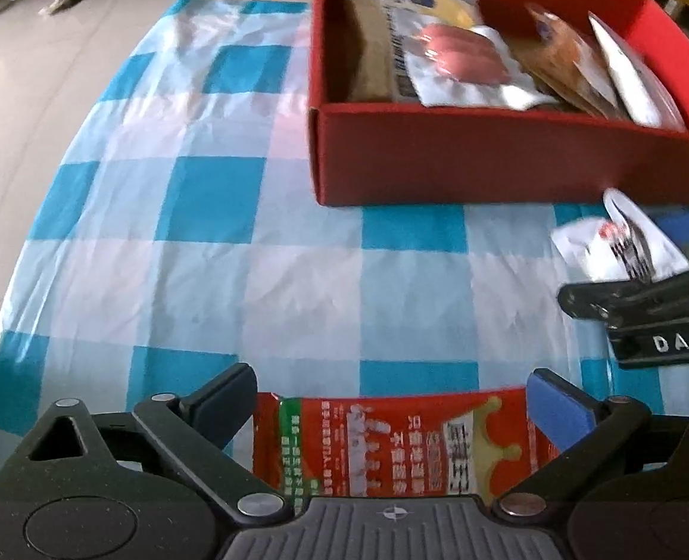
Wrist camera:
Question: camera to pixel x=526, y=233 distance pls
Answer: Approx. 22.7cm

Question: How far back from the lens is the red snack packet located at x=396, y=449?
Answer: Approx. 17.4cm

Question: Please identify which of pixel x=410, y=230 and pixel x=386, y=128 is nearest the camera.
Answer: Pixel x=386, y=128

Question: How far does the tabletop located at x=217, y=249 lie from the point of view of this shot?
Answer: Approx. 22.0cm

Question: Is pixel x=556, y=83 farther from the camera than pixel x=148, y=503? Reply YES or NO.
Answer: YES

